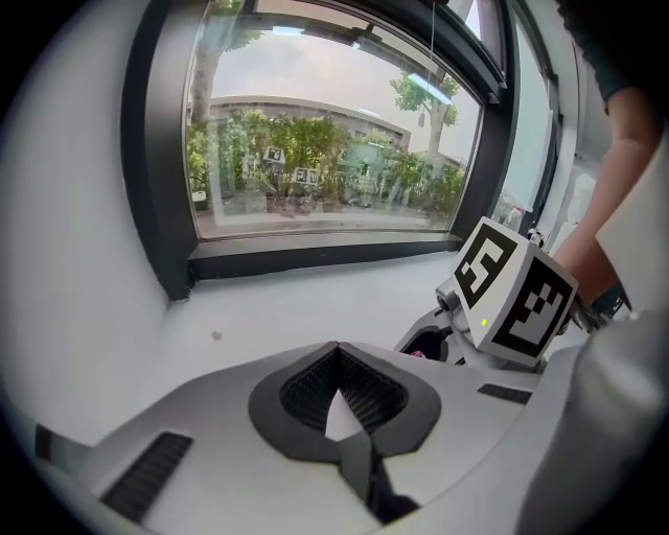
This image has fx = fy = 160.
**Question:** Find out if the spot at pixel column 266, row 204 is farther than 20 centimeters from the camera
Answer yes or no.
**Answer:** Yes

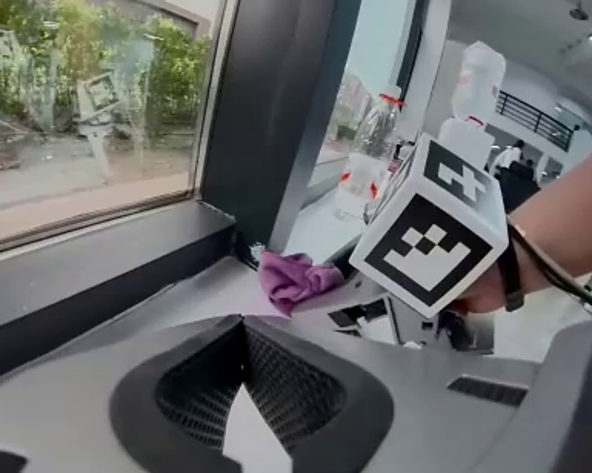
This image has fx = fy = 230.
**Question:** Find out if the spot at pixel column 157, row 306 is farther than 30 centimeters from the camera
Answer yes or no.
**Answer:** No

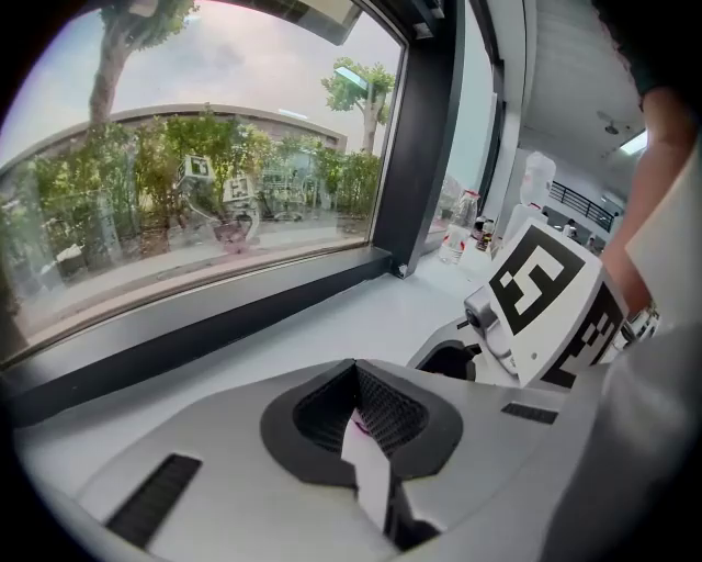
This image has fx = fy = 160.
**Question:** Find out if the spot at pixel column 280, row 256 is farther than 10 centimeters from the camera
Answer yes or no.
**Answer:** Yes

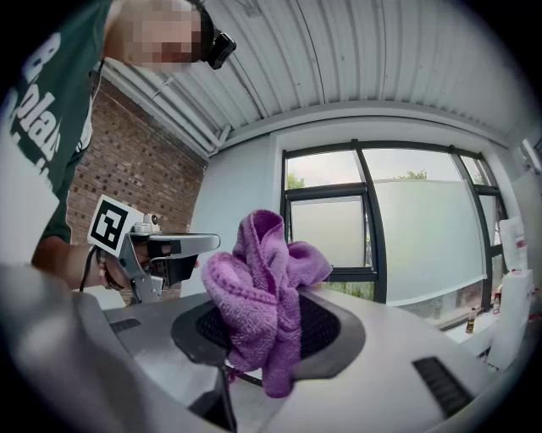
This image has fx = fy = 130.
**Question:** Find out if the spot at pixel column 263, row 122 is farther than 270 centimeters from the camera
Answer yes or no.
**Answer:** No

